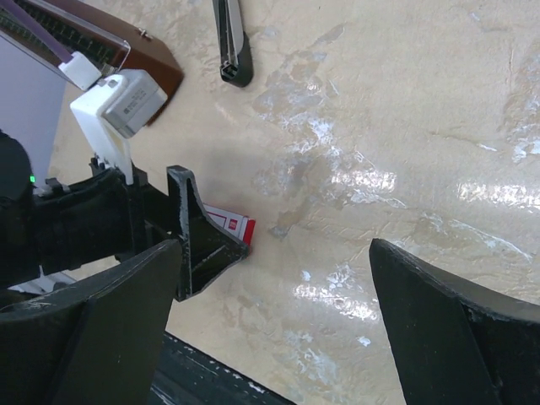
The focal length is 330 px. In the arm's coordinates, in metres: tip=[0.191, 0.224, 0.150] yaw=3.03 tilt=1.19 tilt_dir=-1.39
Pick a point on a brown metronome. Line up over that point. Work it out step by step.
Brown metronome: pixel (115, 45)
Going straight down, the gripper lands at: (378, 261)
Offset right in the image ≈ -0.241 m
Offset up in the image ≈ 0.238 m
Image right, in the arm's axes = (cos(yaw), sin(yaw)) = (cos(3.03), sin(3.03)) = (-0.994, 0.111)
Image up, in the arm's axes = (-sin(yaw), cos(yaw)) = (-0.111, -0.994)
Move = offset right * image right + offset up * image up = -0.241 * (-0.994, 0.111) + 0.238 * (-0.111, -0.994) = (0.213, -0.263) m
Goal = tip + move = (0.191, 0.224) + (0.213, -0.263) = (0.404, -0.039) m
Distance to move = sqrt(0.213^2 + (-0.263)^2) = 0.338 m
Lined up before moving (within 0.02 m)? 0.338 >= 0.02, so no
